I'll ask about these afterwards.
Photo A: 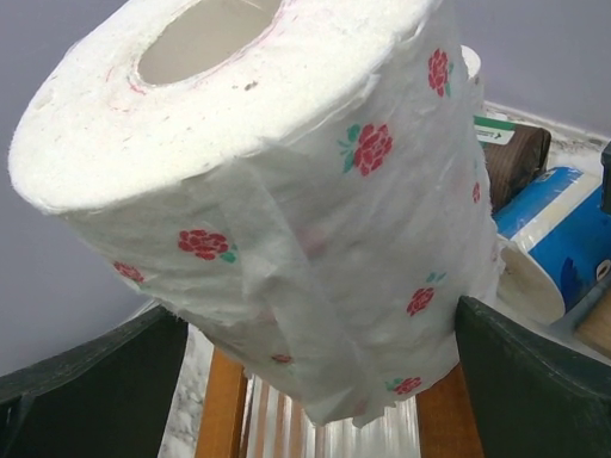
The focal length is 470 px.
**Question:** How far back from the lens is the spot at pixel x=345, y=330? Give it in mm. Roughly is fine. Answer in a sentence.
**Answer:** From the look of it, the spot at pixel x=345, y=330 is 114 mm from the camera.

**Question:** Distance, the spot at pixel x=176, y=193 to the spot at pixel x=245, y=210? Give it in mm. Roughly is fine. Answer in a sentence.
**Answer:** The distance from the spot at pixel x=176, y=193 to the spot at pixel x=245, y=210 is 12 mm.

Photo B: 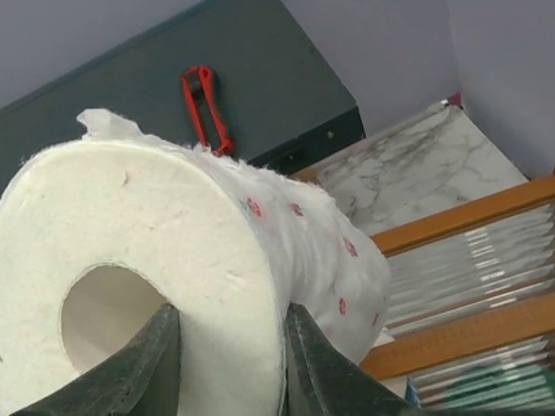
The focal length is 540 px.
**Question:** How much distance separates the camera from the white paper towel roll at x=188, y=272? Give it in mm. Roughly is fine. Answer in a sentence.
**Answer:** The distance between the camera and the white paper towel roll at x=188, y=272 comes out to 136 mm.

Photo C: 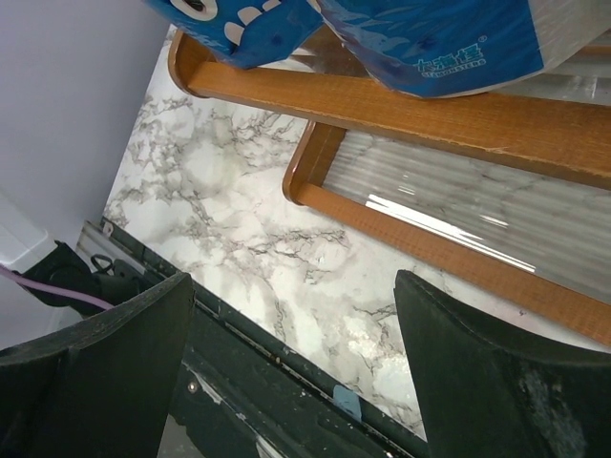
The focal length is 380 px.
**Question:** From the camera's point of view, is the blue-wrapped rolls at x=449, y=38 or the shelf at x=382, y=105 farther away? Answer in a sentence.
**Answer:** In this photo, of the shelf at x=382, y=105 and the blue-wrapped rolls at x=449, y=38, the more distant one is the shelf.

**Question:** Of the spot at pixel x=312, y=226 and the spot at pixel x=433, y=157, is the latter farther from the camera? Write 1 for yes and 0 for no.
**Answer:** 0

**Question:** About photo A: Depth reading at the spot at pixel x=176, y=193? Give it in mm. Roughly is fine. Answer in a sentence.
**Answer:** The depth at the spot at pixel x=176, y=193 is 80 mm.

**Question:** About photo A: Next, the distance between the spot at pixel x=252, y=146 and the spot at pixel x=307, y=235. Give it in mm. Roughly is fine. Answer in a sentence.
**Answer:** Going straight from the spot at pixel x=252, y=146 to the spot at pixel x=307, y=235 covers 22 mm.

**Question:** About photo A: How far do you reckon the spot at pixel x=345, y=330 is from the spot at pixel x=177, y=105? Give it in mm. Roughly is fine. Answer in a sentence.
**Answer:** The Euclidean distance from the spot at pixel x=345, y=330 to the spot at pixel x=177, y=105 measures 63 mm.

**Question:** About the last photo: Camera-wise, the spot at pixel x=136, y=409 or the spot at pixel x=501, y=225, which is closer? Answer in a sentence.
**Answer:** Between the spot at pixel x=136, y=409 and the spot at pixel x=501, y=225, the lens is nearest to the spot at pixel x=136, y=409.

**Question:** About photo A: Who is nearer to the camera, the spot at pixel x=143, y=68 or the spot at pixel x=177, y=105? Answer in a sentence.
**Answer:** Of the spot at pixel x=143, y=68 and the spot at pixel x=177, y=105, the camera is closer to the spot at pixel x=177, y=105.

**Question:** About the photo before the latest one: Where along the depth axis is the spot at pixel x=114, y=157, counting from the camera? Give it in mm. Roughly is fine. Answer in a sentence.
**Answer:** The range from the camera to the spot at pixel x=114, y=157 is 143 mm.

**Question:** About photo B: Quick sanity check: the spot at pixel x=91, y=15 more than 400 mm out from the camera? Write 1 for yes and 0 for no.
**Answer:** 1

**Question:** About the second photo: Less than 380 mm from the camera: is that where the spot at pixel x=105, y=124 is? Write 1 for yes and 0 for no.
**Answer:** 1

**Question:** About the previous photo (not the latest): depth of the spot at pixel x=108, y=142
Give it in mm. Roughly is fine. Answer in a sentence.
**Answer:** The distance between the lens and the spot at pixel x=108, y=142 is 144 mm.

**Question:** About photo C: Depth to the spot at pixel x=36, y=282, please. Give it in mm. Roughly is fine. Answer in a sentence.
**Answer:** The spot at pixel x=36, y=282 appears at a camera distance of 411 mm.

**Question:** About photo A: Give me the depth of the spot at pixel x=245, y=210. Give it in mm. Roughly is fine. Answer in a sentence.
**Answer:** Looking through the camera, the spot at pixel x=245, y=210 is about 83 mm away.

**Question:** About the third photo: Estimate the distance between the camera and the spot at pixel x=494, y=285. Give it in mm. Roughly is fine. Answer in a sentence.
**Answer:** The distance between the camera and the spot at pixel x=494, y=285 comes out to 228 mm.

